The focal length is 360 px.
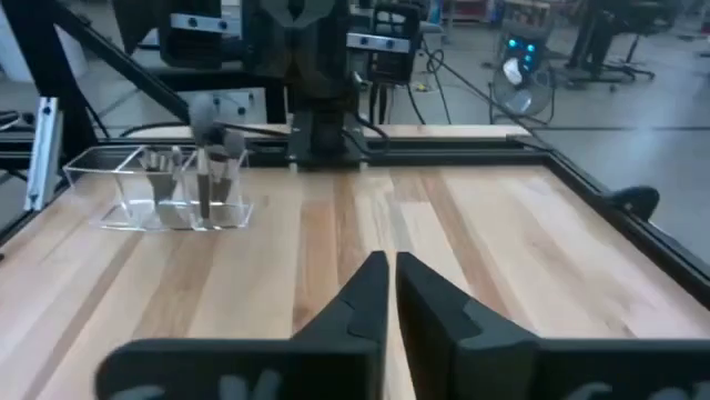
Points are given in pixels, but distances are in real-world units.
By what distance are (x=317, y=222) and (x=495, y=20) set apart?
4.66 meters

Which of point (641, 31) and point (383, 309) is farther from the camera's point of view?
point (641, 31)

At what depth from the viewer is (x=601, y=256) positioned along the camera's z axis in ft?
1.34

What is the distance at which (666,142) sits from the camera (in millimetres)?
2828

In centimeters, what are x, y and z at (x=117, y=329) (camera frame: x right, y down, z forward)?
(-20.3, 10.8, 30.3)

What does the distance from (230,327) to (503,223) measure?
1.107ft

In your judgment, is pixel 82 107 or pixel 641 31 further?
pixel 641 31

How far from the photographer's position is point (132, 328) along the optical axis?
30.5 cm

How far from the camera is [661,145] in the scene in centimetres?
280.5

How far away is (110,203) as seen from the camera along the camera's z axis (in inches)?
17.85

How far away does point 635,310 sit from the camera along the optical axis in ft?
1.12

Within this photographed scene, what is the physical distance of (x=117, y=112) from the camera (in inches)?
114.25

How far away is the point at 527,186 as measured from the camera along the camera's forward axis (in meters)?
0.54

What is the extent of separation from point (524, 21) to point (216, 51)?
178.38 inches

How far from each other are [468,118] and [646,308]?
2993 millimetres

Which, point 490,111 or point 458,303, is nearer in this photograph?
point 458,303

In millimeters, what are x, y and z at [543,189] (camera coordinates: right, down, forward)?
(276, -19, 531)
